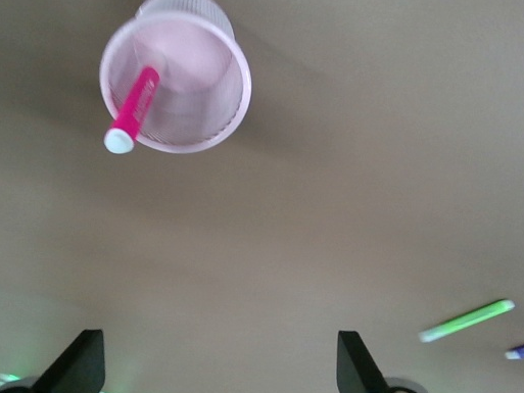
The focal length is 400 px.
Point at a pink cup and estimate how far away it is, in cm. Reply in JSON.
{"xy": [198, 64], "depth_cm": 31.3}
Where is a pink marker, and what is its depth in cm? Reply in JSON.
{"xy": [132, 110], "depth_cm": 24.0}
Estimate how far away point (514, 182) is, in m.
0.431
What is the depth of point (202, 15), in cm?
25.1
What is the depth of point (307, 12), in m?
0.305
